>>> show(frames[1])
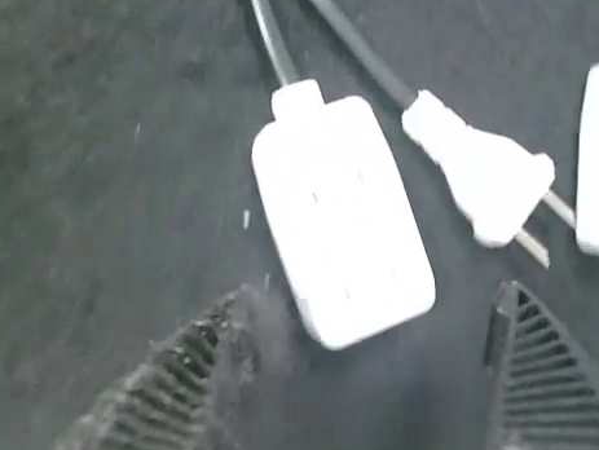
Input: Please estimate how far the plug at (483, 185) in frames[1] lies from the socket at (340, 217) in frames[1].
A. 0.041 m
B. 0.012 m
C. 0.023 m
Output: A
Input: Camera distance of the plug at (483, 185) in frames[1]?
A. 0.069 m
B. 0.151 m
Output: B
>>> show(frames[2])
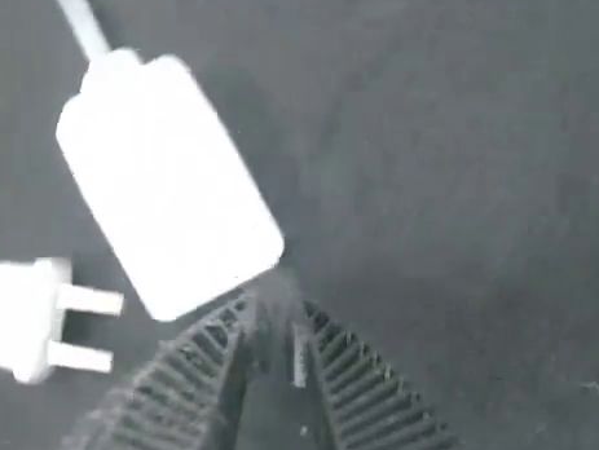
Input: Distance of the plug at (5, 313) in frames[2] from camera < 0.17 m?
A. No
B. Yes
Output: B
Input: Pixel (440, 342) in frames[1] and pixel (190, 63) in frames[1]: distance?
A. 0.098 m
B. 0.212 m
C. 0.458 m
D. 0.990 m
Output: A
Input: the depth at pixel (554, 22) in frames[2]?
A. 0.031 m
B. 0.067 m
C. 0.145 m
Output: C
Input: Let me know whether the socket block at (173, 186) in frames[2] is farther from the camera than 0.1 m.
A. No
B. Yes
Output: B
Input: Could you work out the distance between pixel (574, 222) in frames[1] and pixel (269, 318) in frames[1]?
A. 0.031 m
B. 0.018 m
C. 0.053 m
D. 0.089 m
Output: D
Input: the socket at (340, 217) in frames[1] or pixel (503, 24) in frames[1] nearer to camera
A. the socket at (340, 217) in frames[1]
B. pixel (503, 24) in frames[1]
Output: A
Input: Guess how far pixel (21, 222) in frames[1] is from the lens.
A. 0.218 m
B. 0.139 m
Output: B
